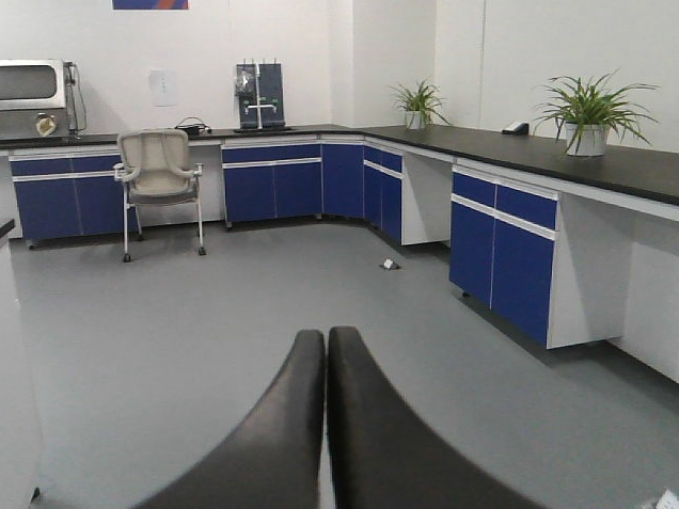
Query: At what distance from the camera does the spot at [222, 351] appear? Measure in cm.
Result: 219.9 centimeters
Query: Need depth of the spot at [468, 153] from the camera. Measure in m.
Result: 2.432 meters
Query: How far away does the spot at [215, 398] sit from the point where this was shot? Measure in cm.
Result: 186.7 centimeters
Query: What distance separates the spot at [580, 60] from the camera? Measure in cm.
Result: 260.6 centimeters
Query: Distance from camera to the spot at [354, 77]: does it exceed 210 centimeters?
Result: yes
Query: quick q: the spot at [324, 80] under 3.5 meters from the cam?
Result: no
